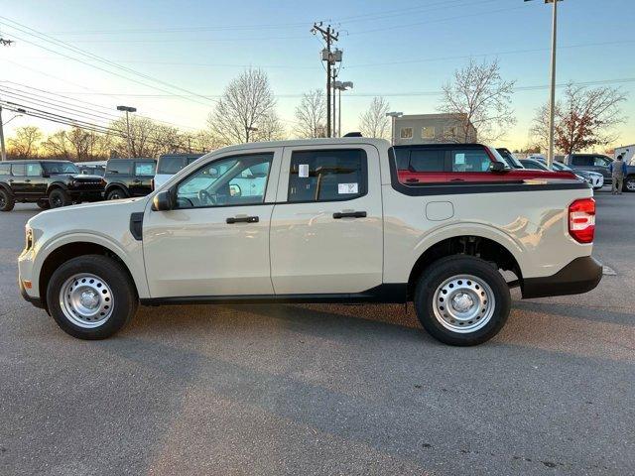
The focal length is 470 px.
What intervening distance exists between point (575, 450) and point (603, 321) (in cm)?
266

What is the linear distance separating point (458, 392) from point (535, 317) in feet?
6.83

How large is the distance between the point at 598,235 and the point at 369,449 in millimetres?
9746

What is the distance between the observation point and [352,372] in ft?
12.3

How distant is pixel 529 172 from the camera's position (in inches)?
405

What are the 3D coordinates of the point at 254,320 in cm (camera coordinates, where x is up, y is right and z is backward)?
(-89, -67, -502)

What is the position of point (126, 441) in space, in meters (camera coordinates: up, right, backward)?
(-1.23, -1.15, -2.84)

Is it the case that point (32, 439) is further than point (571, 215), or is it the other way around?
point (571, 215)

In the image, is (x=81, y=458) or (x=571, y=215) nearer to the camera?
(x=81, y=458)

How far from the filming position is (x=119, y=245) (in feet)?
14.1

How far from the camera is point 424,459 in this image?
262 cm

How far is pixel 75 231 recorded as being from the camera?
14.3 feet

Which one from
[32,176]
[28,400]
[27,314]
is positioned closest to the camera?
[28,400]

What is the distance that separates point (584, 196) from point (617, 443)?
2.07m

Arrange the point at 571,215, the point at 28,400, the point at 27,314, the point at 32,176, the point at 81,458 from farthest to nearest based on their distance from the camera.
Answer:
1. the point at 32,176
2. the point at 27,314
3. the point at 571,215
4. the point at 28,400
5. the point at 81,458

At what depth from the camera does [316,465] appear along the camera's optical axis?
2578mm

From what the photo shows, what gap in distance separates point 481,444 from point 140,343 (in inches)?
122

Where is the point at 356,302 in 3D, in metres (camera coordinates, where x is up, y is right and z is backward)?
(-0.59, 0.36, -4.29)

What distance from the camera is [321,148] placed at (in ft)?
14.0

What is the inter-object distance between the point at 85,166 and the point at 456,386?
61.8 meters

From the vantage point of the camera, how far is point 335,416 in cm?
310

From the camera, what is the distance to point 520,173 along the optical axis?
32.7 ft

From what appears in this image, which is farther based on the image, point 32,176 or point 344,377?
point 32,176
